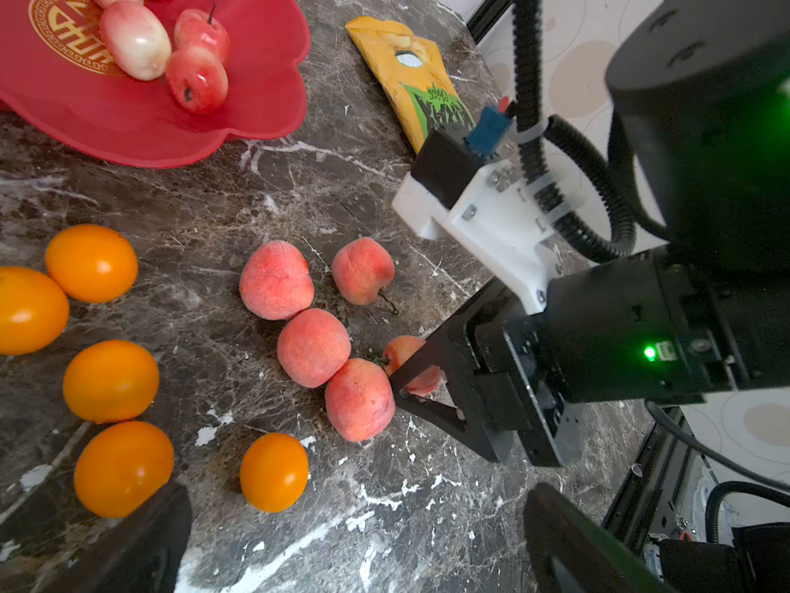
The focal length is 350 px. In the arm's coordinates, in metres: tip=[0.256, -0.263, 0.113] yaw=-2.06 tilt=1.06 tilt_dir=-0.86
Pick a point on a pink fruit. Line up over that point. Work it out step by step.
Pink fruit: at (358, 388)
Going straight down, the gripper lands at: (257, 502)
Gap right in the image ≈ 0.044 m
Gap up in the image ≈ 0.052 m
Image right, in the arm's axes = (cos(yaw), sin(yaw)) = (cos(-2.06), sin(-2.06)) = (-0.470, -0.883)
Image up, in the arm's axes = (-sin(yaw), cos(yaw)) = (0.883, -0.470)
Move = gap right * image right + gap up * image up = 0.044 * (-0.470, -0.883) + 0.052 * (0.883, -0.470) = (0.025, -0.063) m
Goal = tip + move = (0.256, -0.263) + (0.025, -0.063) = (0.281, -0.326) m
Distance to move = sqrt(0.025^2 + (-0.063)^2) = 0.068 m
Lined up before moving (within 0.02 m)? 0.068 >= 0.02, so no
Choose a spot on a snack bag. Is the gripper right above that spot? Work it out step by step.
Snack bag: at (403, 58)
Going straight down, the gripper lands at: (257, 502)
Gap right in the image ≈ 0.109 m
Gap up in the image ≈ 0.415 m
Image right, in the arm's axes = (cos(yaw), sin(yaw)) = (cos(-2.06), sin(-2.06)) = (-0.470, -0.883)
Image up, in the arm's axes = (-sin(yaw), cos(yaw)) = (0.883, -0.470)
Move = gap right * image right + gap up * image up = 0.109 * (-0.470, -0.883) + 0.415 * (0.883, -0.470) = (0.315, -0.291) m
Goal = tip + move = (0.256, -0.263) + (0.315, -0.291) = (0.571, -0.554) m
Distance to move = sqrt(0.315^2 + (-0.291)^2) = 0.429 m
Lined up (within 0.02 m)? 0.429 >= 0.02, so no
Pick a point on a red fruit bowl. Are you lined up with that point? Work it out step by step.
Red fruit bowl: at (20, 54)
Going straight down, the gripper lands at: (257, 502)
Gap right in the image ≈ -0.153 m
Gap up in the image ≈ 0.200 m
Image right, in the arm's axes = (cos(yaw), sin(yaw)) = (cos(-2.06), sin(-2.06)) = (-0.470, -0.883)
Image up, in the arm's axes = (-sin(yaw), cos(yaw)) = (0.883, -0.470)
Move = gap right * image right + gap up * image up = -0.153 * (-0.470, -0.883) + 0.200 * (0.883, -0.470) = (0.249, 0.041) m
Goal = tip + move = (0.256, -0.263) + (0.249, 0.041) = (0.505, -0.222) m
Distance to move = sqrt(0.249^2 + 0.041^2) = 0.252 m
Lined up (within 0.02 m)? 0.252 >= 0.02, so no
